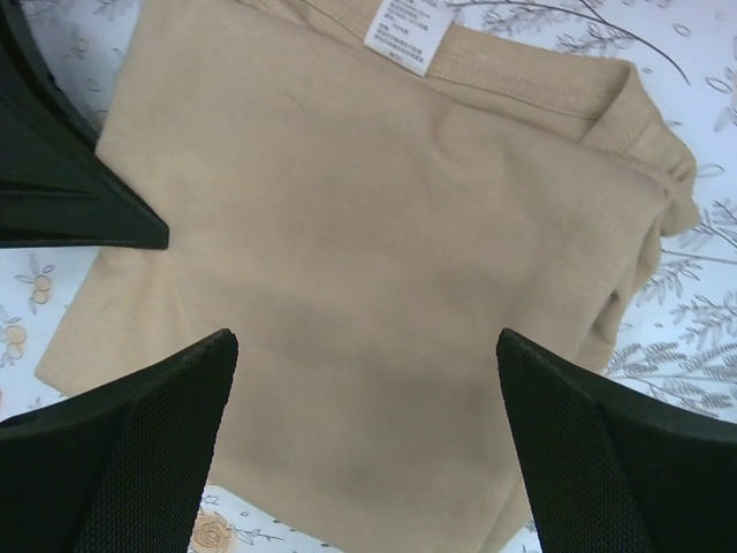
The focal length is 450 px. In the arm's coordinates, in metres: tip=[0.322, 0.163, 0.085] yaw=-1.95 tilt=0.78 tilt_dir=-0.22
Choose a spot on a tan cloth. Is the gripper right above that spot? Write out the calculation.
Tan cloth: at (370, 216)
Where the gripper would land: (384, 313)
Offset right in the image ~ -0.006 m
Offset up in the image ~ 0.043 m
Image right, in the arm's axes = (cos(yaw), sin(yaw)) = (cos(-1.95), sin(-1.95)) = (-0.370, -0.929)
Image up, in the arm's axes = (-sin(yaw), cos(yaw)) = (0.929, -0.370)
Move = offset right * image right + offset up * image up = -0.006 * (-0.370, -0.929) + 0.043 * (0.929, -0.370) = (0.042, -0.010) m
New position = tip + move = (0.322, 0.163) + (0.042, -0.010) = (0.364, 0.153) m
Length of the move = sqrt(0.042**2 + (-0.010)**2) = 0.043 m
Lined up (within 0.02 m)? 0.043 >= 0.02, so no
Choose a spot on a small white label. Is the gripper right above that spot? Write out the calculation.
Small white label: at (408, 29)
Where the gripper would land: (384, 313)
Offset right in the image ~ 0.008 m
Offset up in the image ~ 0.126 m
Image right, in the arm's axes = (cos(yaw), sin(yaw)) = (cos(-1.95), sin(-1.95)) = (-0.370, -0.929)
Image up, in the arm's axes = (-sin(yaw), cos(yaw)) = (0.929, -0.370)
Move = offset right * image right + offset up * image up = 0.008 * (-0.370, -0.929) + 0.126 * (0.929, -0.370) = (0.114, -0.054) m
New position = tip + move = (0.322, 0.163) + (0.114, -0.054) = (0.436, 0.109) m
Length of the move = sqrt(0.114**2 + (-0.054)**2) = 0.126 m
Lined up (within 0.02 m)? 0.126 >= 0.02, so no
